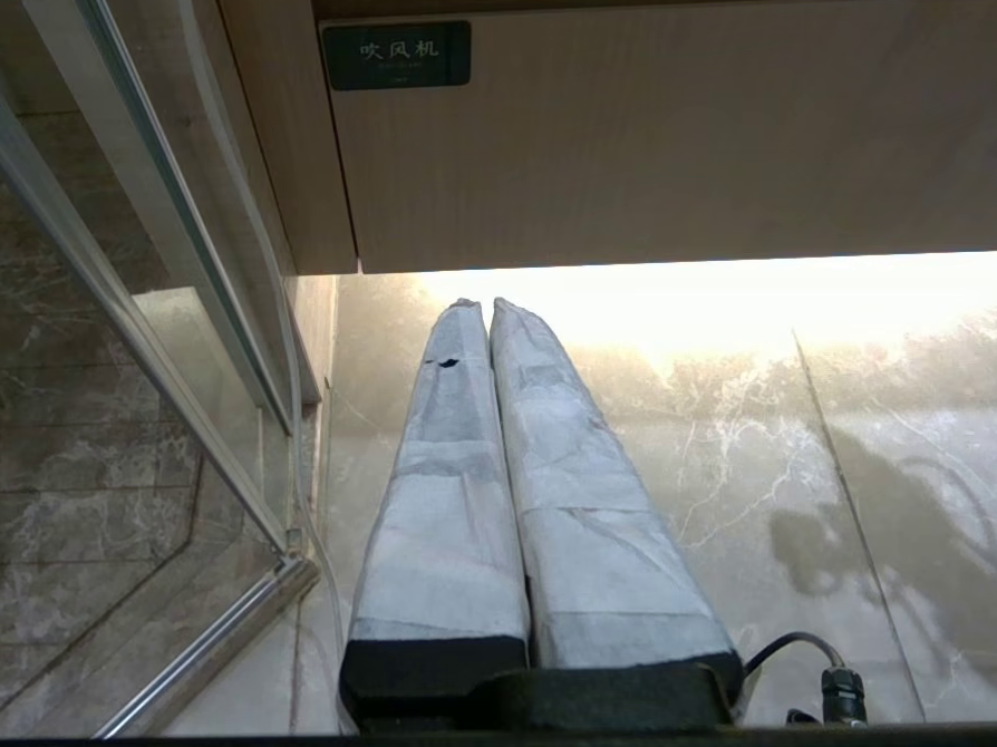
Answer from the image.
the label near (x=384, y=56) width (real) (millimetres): 40
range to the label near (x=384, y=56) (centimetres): 46
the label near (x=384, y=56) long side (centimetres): 9
